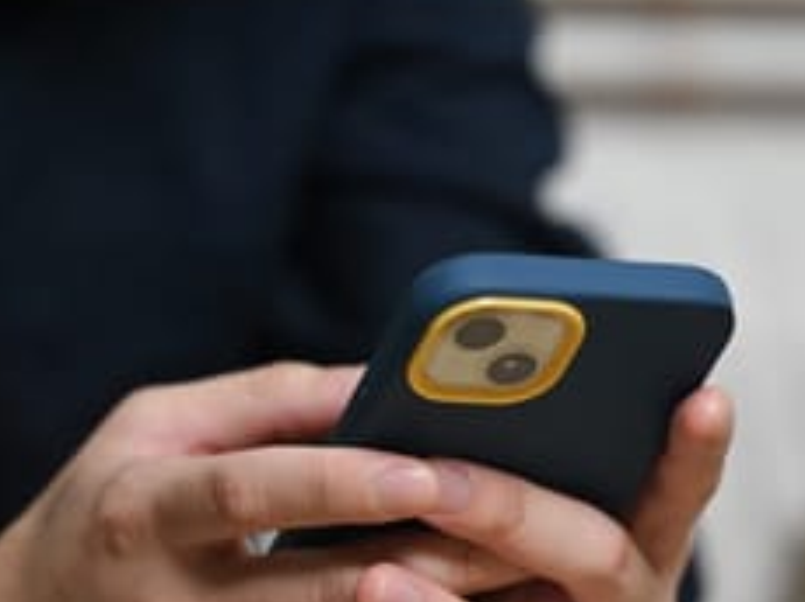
Q1. Is the gold camera bezel seen at [477, 386] located more distant from the camera compared to the spot at [250, 8]? (Y/N)
A1. N.

Q2. If you measured straight from the gold camera bezel seen at [477, 386] to the spot at [155, 208] with a ruler, what would you get? Give it in metres.
A2. 0.278

Q3. How far does the camera sit from the smartphone seen at [544, 369]? Give it in metres.
A3. 0.670

Q4. Tell me how far into the scene the spot at [355, 428] sits, measured from the camera. Give it in metres.
A4. 0.683

Q5. Tell me the distance between the smartphone seen at [544, 369] and the spot at [250, 8]. Give it in metres.
A5. 0.305

Q6. How do the spot at [155, 208] and the spot at [295, 554] compare, which is closer to the camera?
A6. spot at [295, 554]

Q7. Estimate, in the real 3D scene, the distance from the spot at [355, 428] to the spot at [295, 554]. Give it in metres.
A7. 0.042

